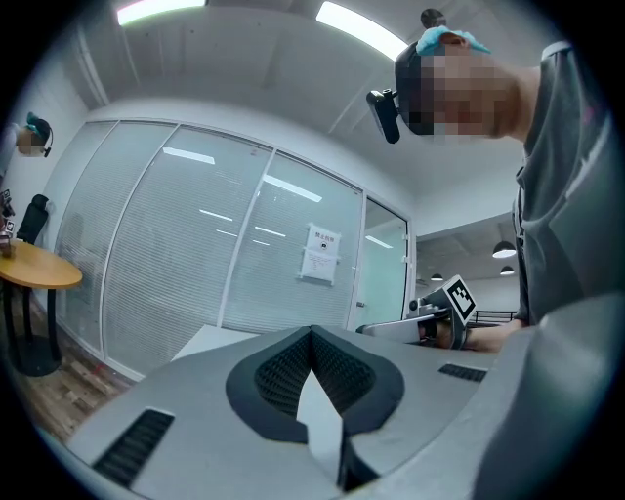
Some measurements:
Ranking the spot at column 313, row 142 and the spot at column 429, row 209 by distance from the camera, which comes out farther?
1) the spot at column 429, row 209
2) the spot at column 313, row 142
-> 1) the spot at column 429, row 209
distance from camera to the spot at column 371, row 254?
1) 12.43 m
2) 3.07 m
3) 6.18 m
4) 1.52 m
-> 4) 1.52 m
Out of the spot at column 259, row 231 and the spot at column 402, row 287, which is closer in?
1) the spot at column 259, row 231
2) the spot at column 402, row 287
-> 1) the spot at column 259, row 231
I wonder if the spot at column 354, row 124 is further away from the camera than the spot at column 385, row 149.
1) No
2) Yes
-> 1) No
